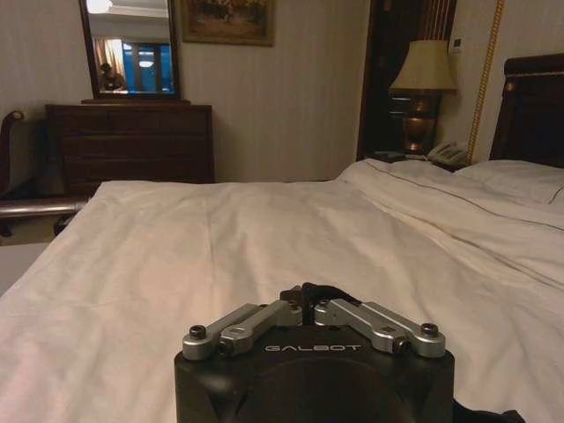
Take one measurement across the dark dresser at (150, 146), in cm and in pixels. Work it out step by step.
Real span ≈ 107.8 cm
Opposite edges: (59, 150), (211, 144)
Apparent span = √((211 − 59)² + (150 − 144)²) = 152 px
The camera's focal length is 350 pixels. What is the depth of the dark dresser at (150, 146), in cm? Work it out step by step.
Distance = focal length × real span / apparent span = 350 × 107.8 / 152 = 248.2 cm
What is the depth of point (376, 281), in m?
0.721
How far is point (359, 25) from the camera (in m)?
3.225
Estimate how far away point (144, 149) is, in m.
2.621
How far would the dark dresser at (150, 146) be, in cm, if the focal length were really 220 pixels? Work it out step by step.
Distance = focal length × real span / apparent span = 220 × 107.8 / 152 = 156.0 cm
